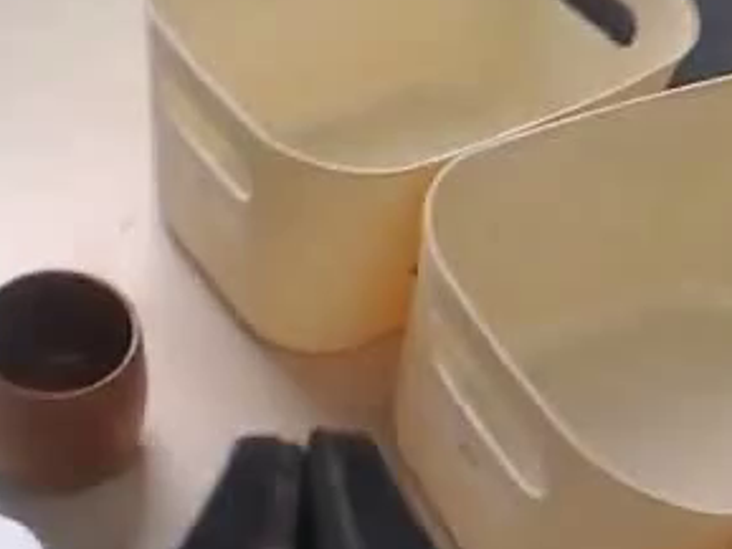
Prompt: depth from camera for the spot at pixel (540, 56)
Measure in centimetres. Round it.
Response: Close to 69 cm.

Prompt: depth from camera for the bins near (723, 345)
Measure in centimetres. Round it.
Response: Close to 65 cm.

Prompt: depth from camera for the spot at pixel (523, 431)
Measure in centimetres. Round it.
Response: Close to 45 cm.

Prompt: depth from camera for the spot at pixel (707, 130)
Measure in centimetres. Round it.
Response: Close to 57 cm.

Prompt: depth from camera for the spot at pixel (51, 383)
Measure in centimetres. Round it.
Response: Close to 55 cm.

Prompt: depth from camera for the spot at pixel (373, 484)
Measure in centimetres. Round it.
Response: Close to 11 cm.

